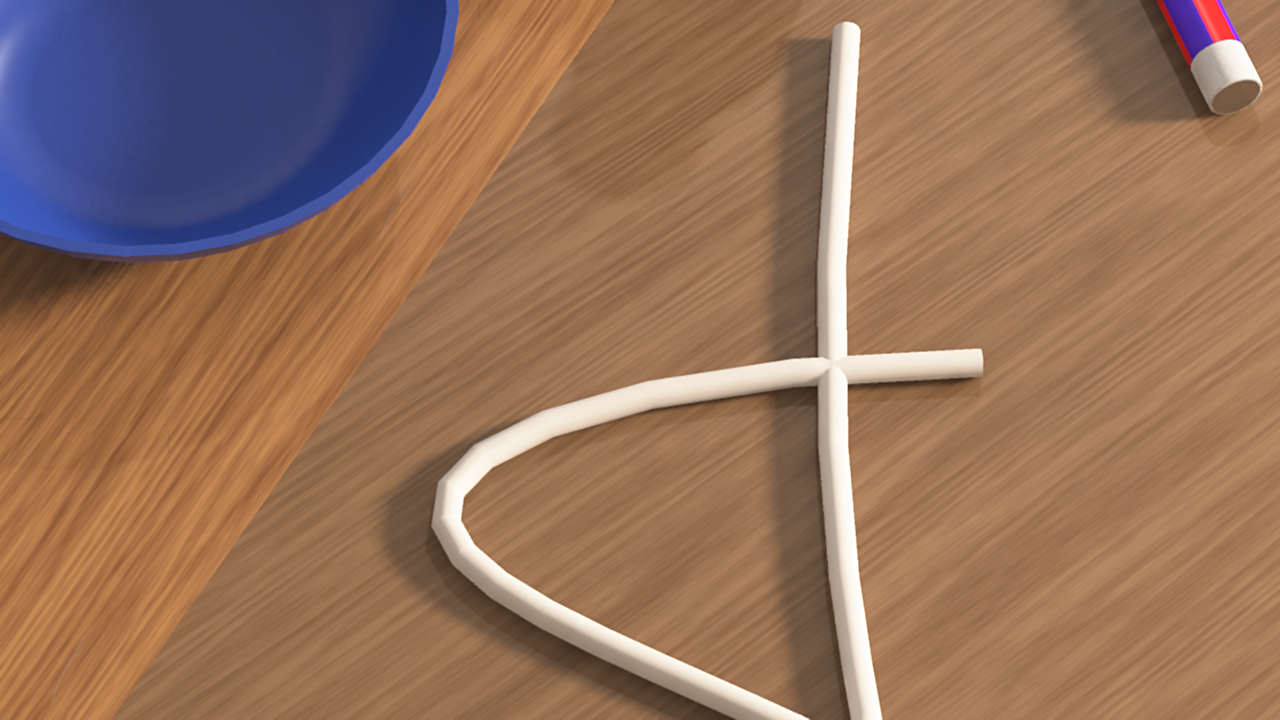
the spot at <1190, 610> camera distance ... 109.2 centimeters
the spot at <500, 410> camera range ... 111.9 centimeters
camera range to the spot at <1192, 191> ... 116.0 centimeters
